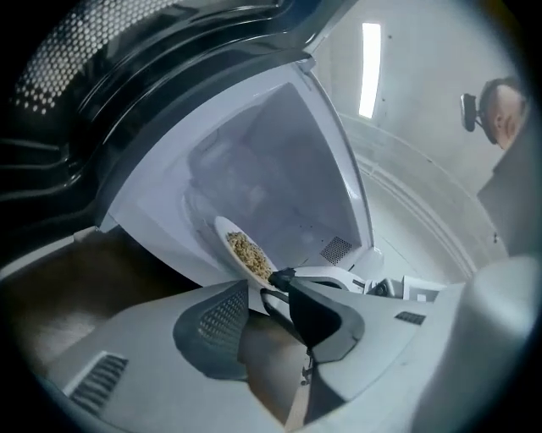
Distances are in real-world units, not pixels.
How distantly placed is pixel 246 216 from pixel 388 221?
258.2cm

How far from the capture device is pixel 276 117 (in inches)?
5.78

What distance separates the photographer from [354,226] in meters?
0.196

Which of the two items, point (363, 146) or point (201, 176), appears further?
point (363, 146)

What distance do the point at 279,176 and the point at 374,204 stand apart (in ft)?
8.215

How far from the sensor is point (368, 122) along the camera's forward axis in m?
1.566

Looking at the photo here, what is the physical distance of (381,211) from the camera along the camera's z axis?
1.906 metres

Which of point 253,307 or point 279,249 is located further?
point 279,249

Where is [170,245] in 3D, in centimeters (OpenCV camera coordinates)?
(-8.8, 2.6, 9.4)

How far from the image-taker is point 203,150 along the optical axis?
0.771ft

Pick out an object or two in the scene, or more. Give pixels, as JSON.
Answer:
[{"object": "plate", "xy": [246, 251]}]

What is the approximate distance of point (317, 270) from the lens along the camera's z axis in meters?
0.146

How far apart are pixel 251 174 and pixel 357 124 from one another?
9.112ft

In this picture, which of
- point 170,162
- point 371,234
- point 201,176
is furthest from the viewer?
point 201,176

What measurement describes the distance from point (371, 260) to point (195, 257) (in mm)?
305

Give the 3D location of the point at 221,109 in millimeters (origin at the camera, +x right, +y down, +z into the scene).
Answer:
(-38, -83, 79)

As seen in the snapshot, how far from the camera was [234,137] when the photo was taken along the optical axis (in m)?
0.262

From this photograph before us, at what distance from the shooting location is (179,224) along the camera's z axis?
11.2cm
